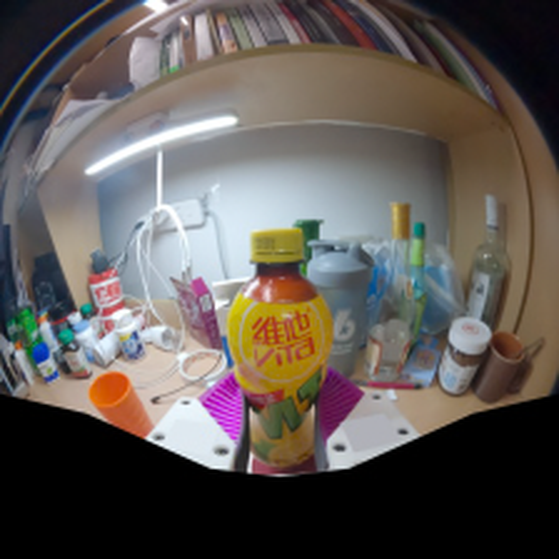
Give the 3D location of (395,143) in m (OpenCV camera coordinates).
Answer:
(0.306, -0.360, 0.436)

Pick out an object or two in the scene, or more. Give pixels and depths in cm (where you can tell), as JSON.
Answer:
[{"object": "orange plastic cup", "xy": [118, 400]}, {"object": "light-coloured counter", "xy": [155, 390], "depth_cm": 30.5}, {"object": "wooden shelf", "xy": [275, 88]}, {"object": "brownish cup", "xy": [507, 365]}, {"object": "clear glass bottle", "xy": [490, 263]}, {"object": "lit tube lamp", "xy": [160, 143]}]

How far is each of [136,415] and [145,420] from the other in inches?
1.03

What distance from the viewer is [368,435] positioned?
0.061 meters

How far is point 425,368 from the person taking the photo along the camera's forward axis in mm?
294

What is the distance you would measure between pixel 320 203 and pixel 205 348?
1.448 feet

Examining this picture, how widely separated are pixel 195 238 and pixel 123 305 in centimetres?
29.0

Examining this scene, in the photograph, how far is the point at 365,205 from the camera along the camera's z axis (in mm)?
509

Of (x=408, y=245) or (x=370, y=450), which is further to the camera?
(x=408, y=245)

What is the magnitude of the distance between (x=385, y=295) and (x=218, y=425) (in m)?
0.287

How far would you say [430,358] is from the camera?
0.315m

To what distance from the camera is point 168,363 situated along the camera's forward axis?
388 mm

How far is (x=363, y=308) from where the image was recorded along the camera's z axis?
0.955ft

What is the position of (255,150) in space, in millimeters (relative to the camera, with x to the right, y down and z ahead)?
(-65, -329, 493)

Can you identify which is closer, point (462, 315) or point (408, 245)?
point (408, 245)

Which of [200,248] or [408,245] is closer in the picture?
[408,245]

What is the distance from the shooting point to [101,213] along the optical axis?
55.7cm

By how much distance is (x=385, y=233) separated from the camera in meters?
0.523
